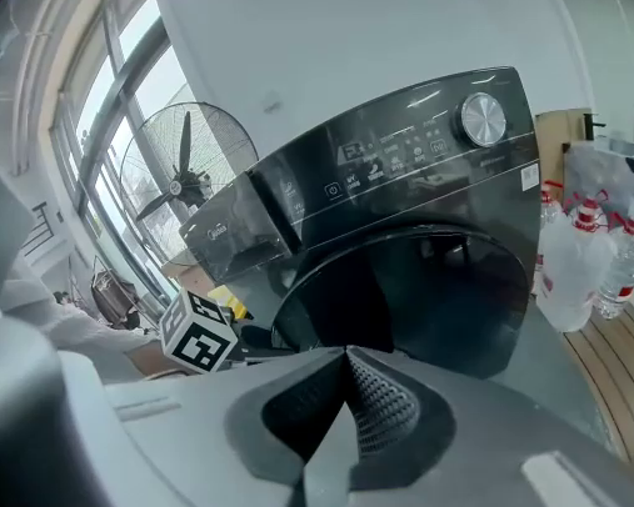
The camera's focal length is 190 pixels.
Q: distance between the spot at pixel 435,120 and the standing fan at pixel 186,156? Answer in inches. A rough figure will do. roughly 39 in
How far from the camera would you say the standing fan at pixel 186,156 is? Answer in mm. roughly 753 mm
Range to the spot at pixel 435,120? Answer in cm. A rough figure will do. roughly 16 cm
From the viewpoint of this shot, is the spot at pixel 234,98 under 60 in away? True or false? true
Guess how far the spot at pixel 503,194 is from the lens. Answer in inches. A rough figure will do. roughly 7 in
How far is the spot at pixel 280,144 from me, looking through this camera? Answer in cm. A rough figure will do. roughly 92 cm
